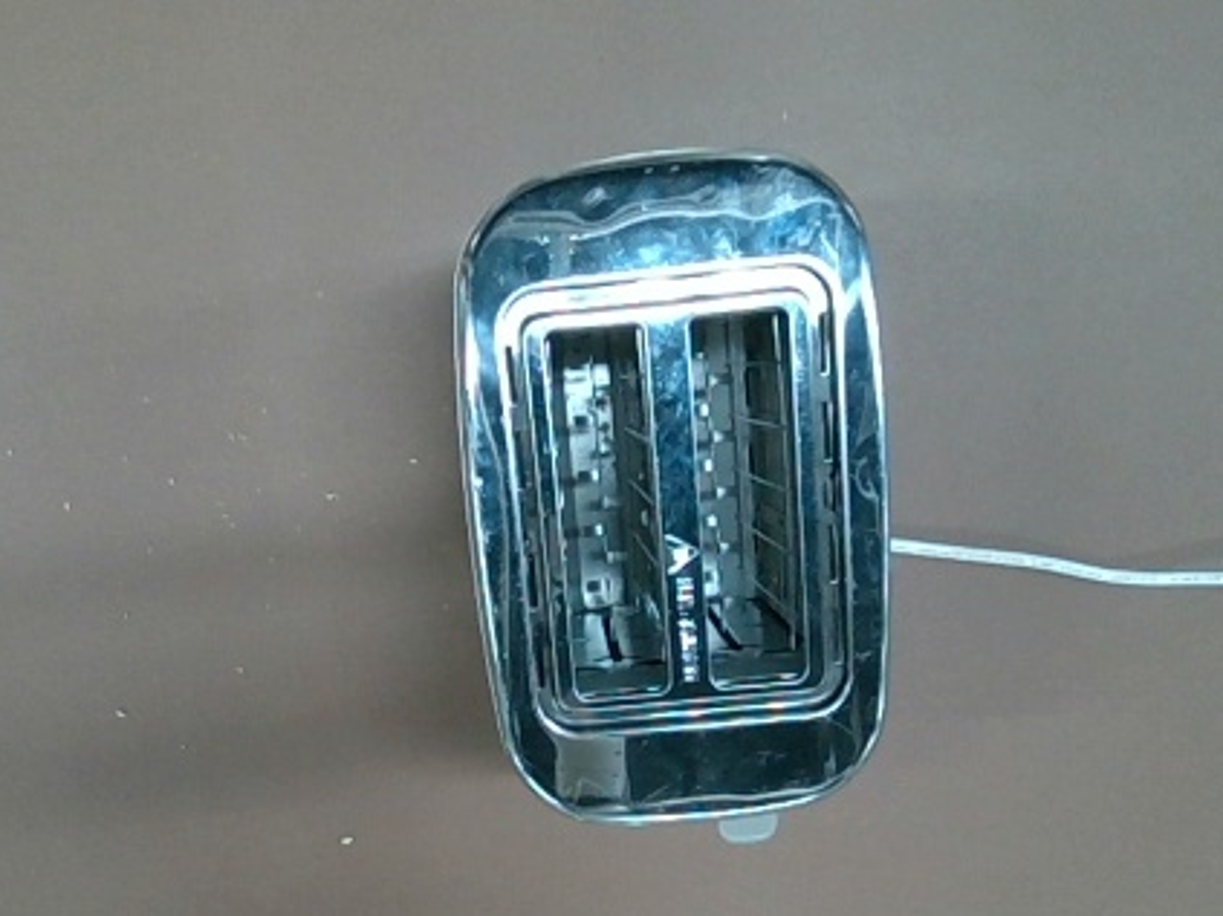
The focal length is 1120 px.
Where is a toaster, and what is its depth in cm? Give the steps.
Location: (672, 489)
Endpoints: (641, 156), (718, 819)
Size in pixels = sqrt((718 - 641)**2 + (819 - 156)**2) = 667 px
Actual size ~ 24.6 cm
Distance from the camera = focal length * actual size / size in pixels = 1120 * 24.6 / 667 = 41.3 cm
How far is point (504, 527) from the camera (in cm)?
41.5
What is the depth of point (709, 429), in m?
0.504
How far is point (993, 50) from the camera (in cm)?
54.0
